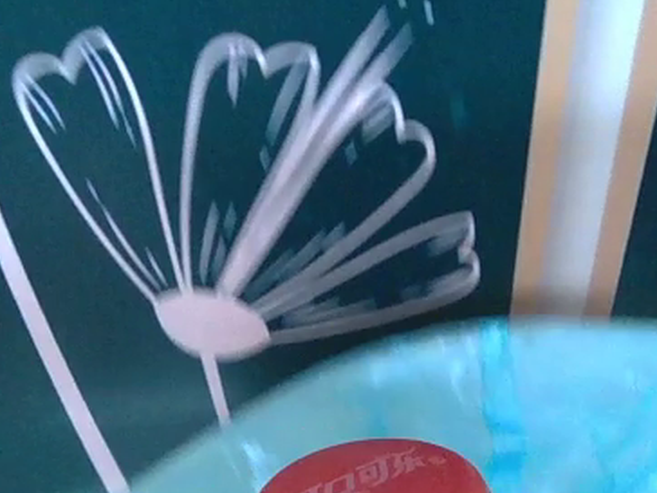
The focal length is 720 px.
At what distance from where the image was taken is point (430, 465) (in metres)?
0.084

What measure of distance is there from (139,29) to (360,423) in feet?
0.422

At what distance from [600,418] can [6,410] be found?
22.5cm

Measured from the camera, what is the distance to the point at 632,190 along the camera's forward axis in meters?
0.252

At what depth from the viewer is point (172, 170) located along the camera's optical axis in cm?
23.4

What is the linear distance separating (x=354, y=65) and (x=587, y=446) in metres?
0.128

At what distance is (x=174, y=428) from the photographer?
29.6cm

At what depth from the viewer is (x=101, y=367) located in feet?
0.901

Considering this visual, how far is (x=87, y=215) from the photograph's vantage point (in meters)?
0.240

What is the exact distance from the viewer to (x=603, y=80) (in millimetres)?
229

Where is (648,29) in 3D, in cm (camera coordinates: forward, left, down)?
(22.1, -10.0, -6.7)

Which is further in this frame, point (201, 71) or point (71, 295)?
point (71, 295)

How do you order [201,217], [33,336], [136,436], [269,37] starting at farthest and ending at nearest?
[136,436]
[33,336]
[201,217]
[269,37]

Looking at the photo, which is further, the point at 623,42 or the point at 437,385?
the point at 623,42

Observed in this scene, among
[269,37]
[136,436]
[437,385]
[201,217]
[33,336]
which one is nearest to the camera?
[437,385]

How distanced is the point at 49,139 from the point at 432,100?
0.119 metres

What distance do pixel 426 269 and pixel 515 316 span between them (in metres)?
0.045

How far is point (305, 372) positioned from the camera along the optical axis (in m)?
0.285

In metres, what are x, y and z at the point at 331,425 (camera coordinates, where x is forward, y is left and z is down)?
(0.157, -0.001, 0.040)

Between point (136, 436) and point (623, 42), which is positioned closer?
point (623, 42)

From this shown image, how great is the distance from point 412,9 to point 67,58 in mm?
101

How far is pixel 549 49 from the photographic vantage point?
0.222 metres

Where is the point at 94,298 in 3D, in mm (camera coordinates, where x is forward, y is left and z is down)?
(258, 83, 19)
